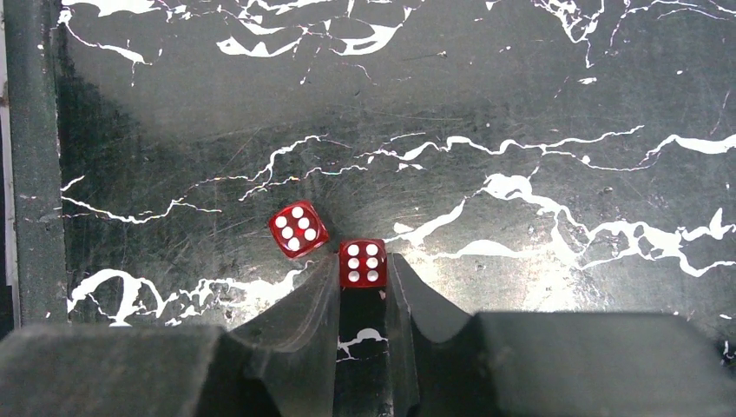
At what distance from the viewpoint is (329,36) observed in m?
0.166

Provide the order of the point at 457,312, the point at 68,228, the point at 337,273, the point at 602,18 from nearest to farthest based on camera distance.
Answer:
the point at 457,312
the point at 337,273
the point at 68,228
the point at 602,18

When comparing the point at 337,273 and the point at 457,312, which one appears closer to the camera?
the point at 457,312

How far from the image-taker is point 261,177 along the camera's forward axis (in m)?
0.157

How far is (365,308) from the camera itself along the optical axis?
152mm

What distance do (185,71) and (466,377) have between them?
0.169m

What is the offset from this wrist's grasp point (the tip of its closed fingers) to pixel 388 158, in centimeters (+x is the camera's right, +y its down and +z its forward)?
(1.0, -4.2, 1.1)

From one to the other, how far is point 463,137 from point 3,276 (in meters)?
0.198

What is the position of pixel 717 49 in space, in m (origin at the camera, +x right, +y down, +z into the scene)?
(0.163, -0.076, 0.175)

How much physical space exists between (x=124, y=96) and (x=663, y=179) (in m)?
0.238

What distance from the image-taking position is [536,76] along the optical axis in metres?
0.169

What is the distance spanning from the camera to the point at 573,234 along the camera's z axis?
160 mm

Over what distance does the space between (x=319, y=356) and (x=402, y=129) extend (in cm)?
10.8

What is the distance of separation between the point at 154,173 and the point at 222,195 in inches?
1.17

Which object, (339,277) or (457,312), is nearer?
(457,312)

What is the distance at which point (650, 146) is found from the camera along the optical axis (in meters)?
0.167

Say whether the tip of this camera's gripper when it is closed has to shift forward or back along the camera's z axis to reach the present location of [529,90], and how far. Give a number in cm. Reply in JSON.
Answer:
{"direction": "forward", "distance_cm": 1.8}

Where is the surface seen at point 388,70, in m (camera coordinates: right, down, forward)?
(0.009, -0.062, 0.166)

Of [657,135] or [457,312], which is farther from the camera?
[657,135]

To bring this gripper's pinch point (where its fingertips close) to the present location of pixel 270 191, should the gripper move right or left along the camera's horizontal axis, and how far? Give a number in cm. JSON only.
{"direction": "left", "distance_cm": 3.9}

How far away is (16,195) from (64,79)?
52 millimetres

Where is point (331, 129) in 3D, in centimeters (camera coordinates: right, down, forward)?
(-1.6, -3.5, 16.1)

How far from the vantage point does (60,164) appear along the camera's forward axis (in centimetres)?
15.4

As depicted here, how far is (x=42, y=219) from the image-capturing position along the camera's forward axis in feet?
0.499

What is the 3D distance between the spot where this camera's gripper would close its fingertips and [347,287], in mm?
14

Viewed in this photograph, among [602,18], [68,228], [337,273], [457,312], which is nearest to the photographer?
[457,312]

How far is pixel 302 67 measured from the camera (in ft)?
0.538
